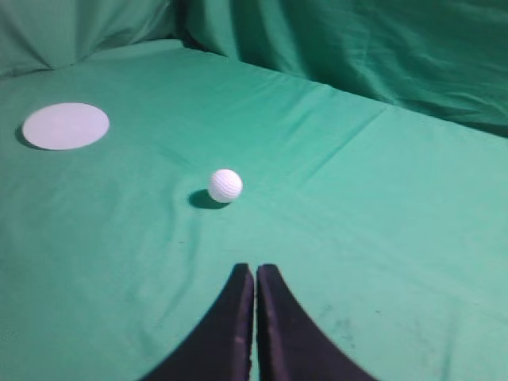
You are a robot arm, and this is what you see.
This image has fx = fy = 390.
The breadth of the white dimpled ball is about 0.04 meters.
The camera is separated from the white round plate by 0.61 meters.
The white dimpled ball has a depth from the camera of 0.45 meters.
